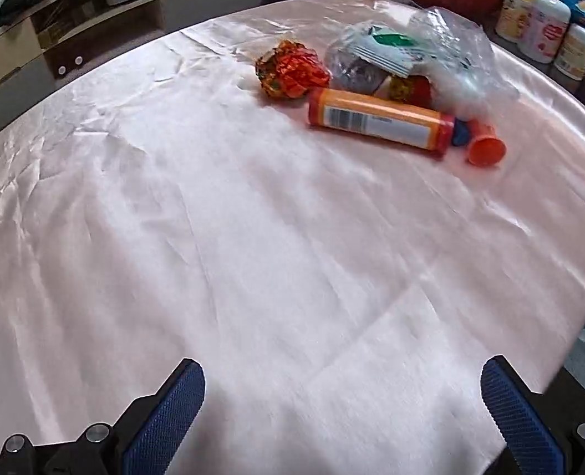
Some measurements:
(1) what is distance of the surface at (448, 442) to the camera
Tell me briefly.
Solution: Roughly 4.6 in.
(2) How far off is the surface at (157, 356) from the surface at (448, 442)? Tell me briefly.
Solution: Roughly 5.5 in.
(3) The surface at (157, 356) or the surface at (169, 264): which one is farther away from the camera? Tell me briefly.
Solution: That's the surface at (169, 264).
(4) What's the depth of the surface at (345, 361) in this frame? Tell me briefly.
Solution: It's about 5.6 in away.
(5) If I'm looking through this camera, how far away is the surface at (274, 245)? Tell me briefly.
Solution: Somewhere near 7.1 in.
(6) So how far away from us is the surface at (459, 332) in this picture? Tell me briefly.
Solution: I'd estimate 5.7 in.
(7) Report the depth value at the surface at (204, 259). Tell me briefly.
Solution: It's roughly 7.0 in from the lens.
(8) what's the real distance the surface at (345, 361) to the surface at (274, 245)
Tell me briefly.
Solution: It comes to 2.8 in.
